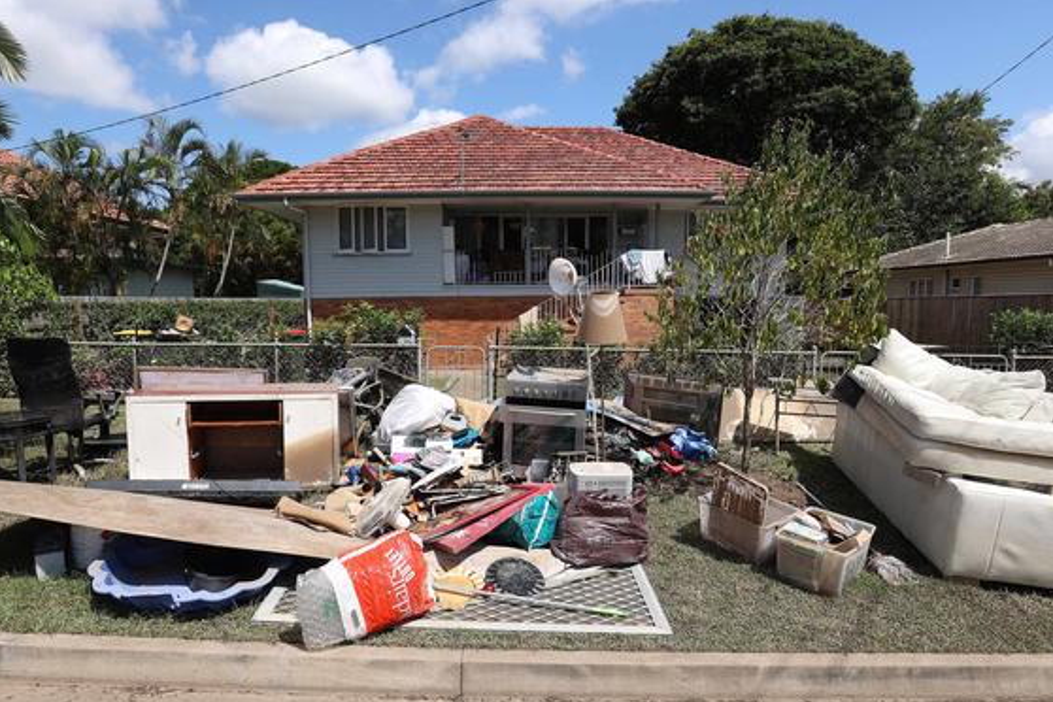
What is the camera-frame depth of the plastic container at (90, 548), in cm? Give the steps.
Edges: (84, 526), (84, 572)
Actual span across the view ~ 28.7 cm
Apparent span = 572 - 526 = 46 px
Focal length ~ 690 px
Distance = focal length * actual span / apparent span = 690 * 28.7 / 46 = 430.5 cm
